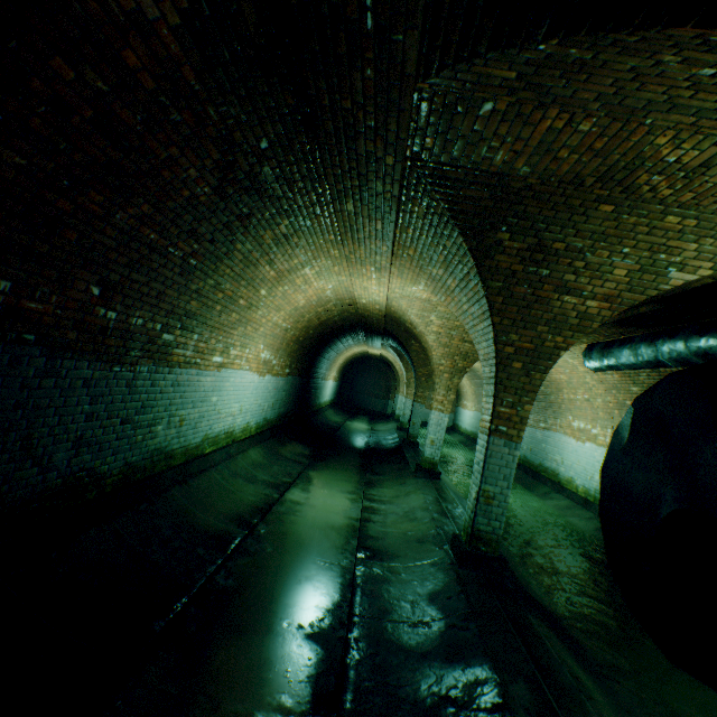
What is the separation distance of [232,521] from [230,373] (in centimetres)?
277

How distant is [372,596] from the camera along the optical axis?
436cm

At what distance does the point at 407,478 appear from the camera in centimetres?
962

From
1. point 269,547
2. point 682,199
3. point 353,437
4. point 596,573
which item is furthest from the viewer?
point 353,437

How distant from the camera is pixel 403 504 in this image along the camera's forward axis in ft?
25.3

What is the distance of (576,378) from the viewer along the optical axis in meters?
11.2

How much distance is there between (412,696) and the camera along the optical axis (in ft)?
9.82

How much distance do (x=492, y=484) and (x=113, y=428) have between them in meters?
4.88

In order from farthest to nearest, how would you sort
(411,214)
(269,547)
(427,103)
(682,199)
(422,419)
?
(422,419) > (269,547) > (411,214) > (682,199) > (427,103)

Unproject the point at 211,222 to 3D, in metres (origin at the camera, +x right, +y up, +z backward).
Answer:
(-1.74, 1.60, -4.22)

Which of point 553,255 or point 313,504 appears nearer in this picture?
point 553,255

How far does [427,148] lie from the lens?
10.7 feet

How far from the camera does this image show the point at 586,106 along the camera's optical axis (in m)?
2.48

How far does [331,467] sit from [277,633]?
6.99 metres

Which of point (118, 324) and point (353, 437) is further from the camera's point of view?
point (353, 437)

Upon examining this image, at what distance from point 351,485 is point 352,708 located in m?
6.43

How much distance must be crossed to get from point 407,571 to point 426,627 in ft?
3.89

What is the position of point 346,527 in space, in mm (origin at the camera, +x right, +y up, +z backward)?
(-216, -3096, -6582)

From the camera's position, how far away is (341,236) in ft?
17.9

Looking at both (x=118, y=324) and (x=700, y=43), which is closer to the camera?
(x=700, y=43)

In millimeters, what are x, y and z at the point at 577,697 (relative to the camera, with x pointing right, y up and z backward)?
(1815, -2808, -2971)

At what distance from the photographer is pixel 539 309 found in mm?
4617

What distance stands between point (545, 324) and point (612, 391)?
22.6 feet
